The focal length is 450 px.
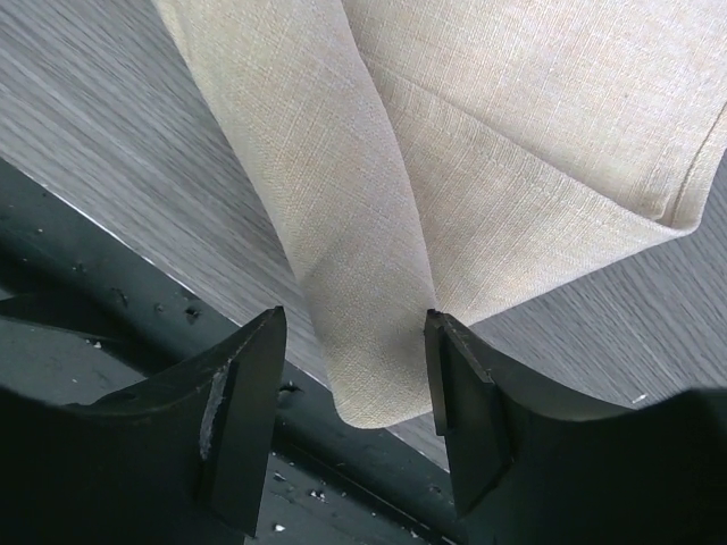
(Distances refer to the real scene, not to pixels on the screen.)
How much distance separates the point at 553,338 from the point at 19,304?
0.218 m

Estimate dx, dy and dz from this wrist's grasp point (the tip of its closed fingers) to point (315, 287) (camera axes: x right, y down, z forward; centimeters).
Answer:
(-1.4, -1.3, 0.0)

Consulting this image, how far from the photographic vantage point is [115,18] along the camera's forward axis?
138mm

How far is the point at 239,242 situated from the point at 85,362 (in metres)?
0.082

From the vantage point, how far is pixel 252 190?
16.3 centimetres

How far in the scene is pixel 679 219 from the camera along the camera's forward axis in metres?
0.187

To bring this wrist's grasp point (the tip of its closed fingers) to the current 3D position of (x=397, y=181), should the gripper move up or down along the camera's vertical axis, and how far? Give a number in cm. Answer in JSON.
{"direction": "up", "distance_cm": 4.7}

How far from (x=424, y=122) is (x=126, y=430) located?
0.139 meters

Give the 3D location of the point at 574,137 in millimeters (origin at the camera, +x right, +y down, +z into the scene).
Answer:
(81, -52, 171)

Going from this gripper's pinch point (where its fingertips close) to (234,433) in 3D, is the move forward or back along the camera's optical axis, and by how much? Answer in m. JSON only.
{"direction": "back", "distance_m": 0.056}

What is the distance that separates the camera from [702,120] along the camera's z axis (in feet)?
0.574

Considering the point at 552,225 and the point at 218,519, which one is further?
the point at 552,225

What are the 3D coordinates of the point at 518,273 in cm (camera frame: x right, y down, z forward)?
(6.0, 0.0, 17.4)

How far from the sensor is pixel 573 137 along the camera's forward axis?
0.171 meters

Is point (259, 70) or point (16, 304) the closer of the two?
point (259, 70)

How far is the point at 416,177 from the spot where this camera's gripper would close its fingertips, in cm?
6.1

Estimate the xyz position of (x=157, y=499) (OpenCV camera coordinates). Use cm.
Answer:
(-3.0, 3.3, 6.4)

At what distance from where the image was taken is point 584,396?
8.0 centimetres

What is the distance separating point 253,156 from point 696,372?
23.9 cm

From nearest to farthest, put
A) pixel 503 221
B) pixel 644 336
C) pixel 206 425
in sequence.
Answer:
pixel 206 425 < pixel 503 221 < pixel 644 336

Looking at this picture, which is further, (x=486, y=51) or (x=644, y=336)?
(x=644, y=336)

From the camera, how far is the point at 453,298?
0.598ft

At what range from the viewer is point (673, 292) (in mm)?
204

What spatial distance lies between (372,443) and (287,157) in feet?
0.516

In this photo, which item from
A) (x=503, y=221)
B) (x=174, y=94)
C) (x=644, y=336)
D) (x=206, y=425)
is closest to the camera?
(x=206, y=425)

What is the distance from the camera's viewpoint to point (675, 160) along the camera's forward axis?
0.180 m

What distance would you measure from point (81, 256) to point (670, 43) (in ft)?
0.794
